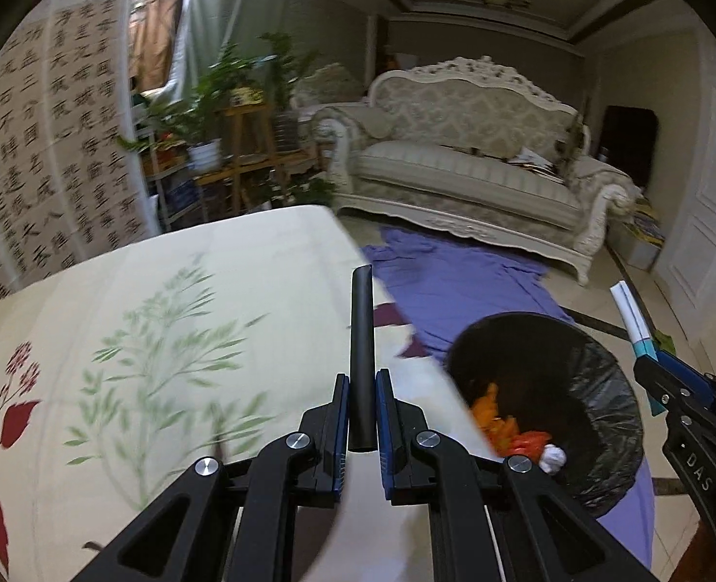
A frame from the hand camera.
From where the picture was taken, point (x=436, y=455) is about 2.6 inches away.
From where the picture was taken, point (x=510, y=217) is about 55.4 inches away.
From where the picture was taken, point (x=329, y=383) is about 7.4 inches away.
From where the picture was taken, point (x=292, y=356) is about 8.1 inches away.
